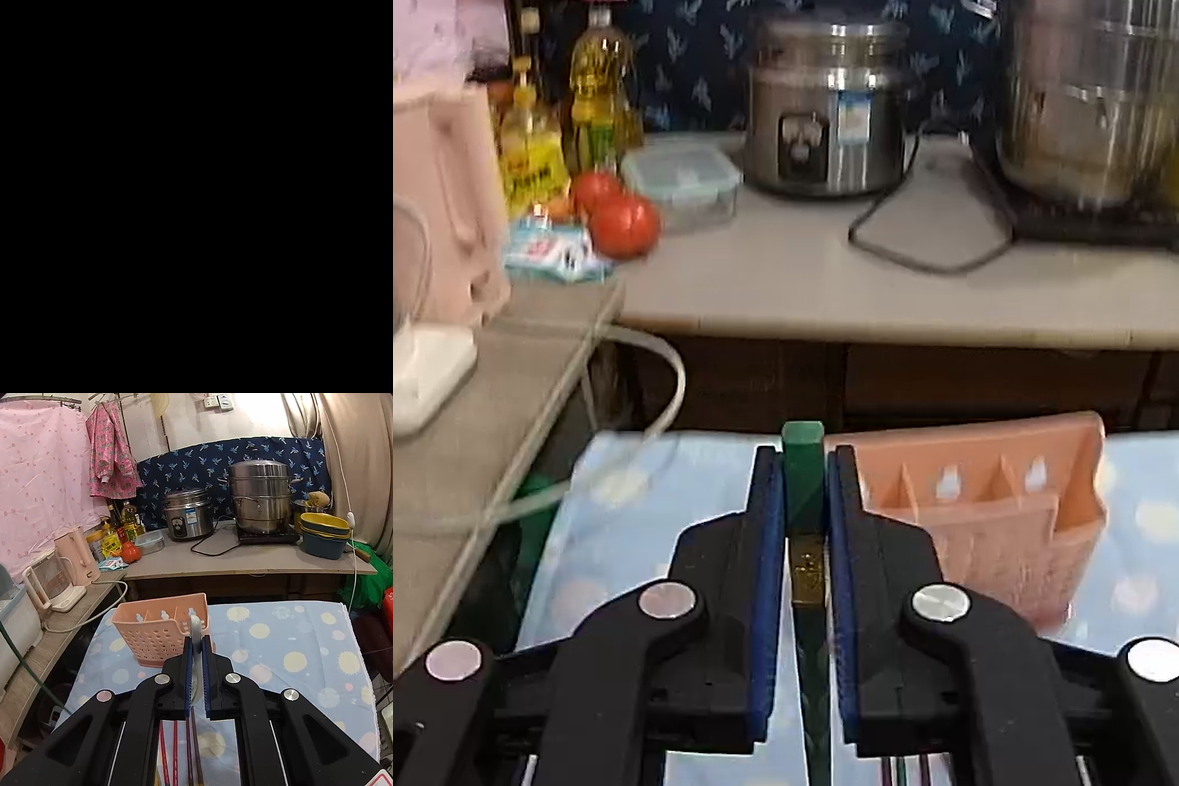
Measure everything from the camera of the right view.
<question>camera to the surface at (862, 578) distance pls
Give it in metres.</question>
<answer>0.088 metres</answer>
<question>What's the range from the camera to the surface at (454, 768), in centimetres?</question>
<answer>5.3 centimetres</answer>
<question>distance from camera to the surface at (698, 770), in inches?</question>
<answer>14.9 inches</answer>
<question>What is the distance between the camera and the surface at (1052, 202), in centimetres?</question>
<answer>86.1 centimetres</answer>
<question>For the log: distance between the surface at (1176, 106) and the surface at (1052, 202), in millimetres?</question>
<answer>220 millimetres</answer>
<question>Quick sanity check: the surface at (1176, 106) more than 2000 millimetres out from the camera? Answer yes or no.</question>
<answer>no</answer>
